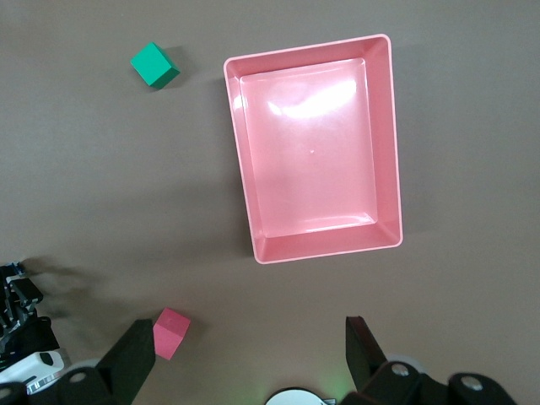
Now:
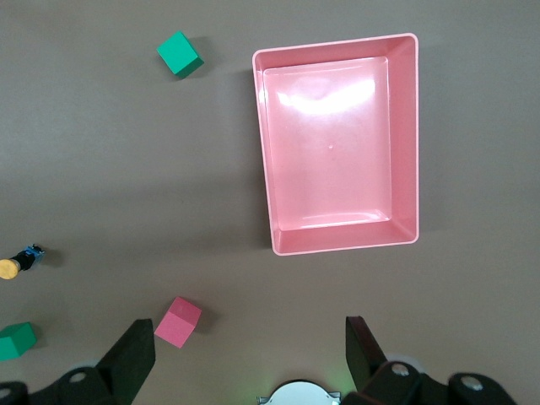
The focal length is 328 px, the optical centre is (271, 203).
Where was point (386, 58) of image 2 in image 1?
[363, 60]
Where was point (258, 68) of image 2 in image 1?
[232, 76]
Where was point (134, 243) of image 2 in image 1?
[120, 255]
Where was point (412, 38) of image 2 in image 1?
[384, 39]
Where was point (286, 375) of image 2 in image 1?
[279, 383]
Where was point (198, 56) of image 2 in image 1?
[172, 67]
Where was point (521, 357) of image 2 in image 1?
[519, 357]
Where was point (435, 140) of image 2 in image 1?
[418, 140]
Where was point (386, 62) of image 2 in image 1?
[364, 63]
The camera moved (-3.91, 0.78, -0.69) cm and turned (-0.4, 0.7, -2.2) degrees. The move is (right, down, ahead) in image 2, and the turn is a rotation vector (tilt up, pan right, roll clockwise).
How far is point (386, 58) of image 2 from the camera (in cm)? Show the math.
Match in image 1: (363, 60)
Lens distortion: small
With the camera's turn undone = (363, 60) rotated by (0.4, -0.7, 2.2) degrees = (364, 61)
Parallax in x = 364 − 386 = -22 px
Pixels from centre = 364 − 271 = 93 px
Depth = (focal length × move right − pixels from centre × move ahead) ÷ parallax = (328 × (-3.91) − 93 × (-0.69)) ÷ (-22) = (-1282.48 − (-64.17)) ÷ (-22) = -1218.31 ÷ (-22) = 55.4 cm
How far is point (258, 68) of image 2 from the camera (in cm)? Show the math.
Match in image 1: (232, 76)
Lens distortion: small
With the camera's turn undone = (232, 76) rotated by (0.4, -0.7, 2.2) degrees = (233, 72)
Parallax in x = 233 − 258 = -25 px
Pixels from centre = 233 − 271 = -38 px
Depth = (focal length × move right − pixels from centre × move ahead) ÷ parallax = (328 × (-3.91) − (-38) × (-0.69)) ÷ (-25) = (-1282.48 − 26.22) ÷ (-25) = -1308.7 ÷ (-25) = 52.3 cm
